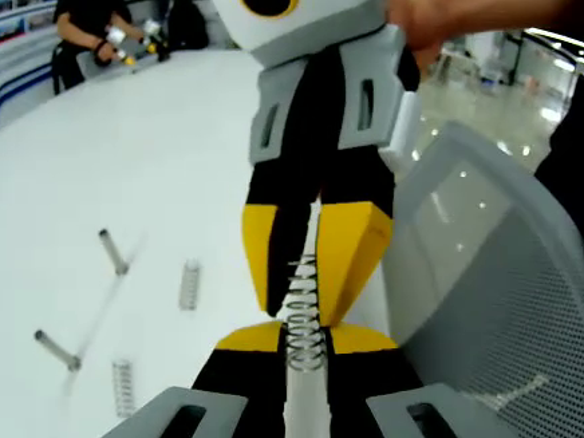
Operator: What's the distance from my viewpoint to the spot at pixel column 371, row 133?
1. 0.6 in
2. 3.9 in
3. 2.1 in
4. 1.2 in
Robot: 2
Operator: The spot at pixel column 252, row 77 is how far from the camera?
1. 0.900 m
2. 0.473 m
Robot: 1
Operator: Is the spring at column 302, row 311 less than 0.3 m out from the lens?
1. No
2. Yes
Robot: 2
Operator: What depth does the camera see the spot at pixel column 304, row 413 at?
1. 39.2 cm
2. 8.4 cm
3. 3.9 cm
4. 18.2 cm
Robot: 4
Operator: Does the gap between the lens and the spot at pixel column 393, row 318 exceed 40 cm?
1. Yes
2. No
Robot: 2
